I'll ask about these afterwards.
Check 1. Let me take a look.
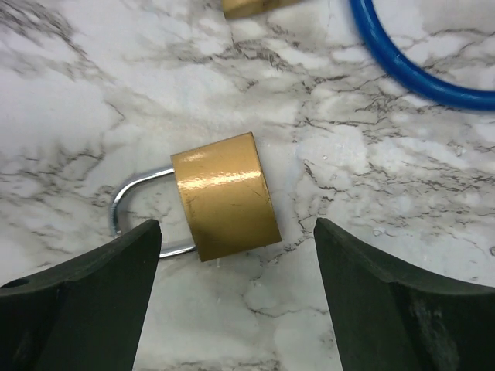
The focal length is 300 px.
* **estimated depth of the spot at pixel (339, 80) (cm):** 18.5
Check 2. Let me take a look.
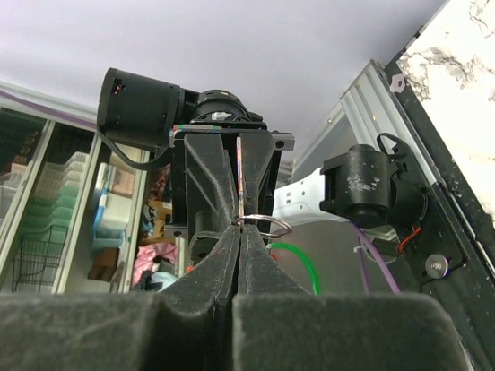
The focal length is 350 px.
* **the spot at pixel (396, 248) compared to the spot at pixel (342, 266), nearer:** spot at pixel (396, 248)
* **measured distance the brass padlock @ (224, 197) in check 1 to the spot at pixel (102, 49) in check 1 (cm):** 12.4
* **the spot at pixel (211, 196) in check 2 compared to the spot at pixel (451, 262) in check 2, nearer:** spot at pixel (211, 196) in check 2
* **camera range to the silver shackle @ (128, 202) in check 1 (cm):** 19.5
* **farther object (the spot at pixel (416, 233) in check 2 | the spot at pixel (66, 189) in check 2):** spot at pixel (66, 189) in check 2
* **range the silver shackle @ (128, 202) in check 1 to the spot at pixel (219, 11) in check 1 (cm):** 13.3
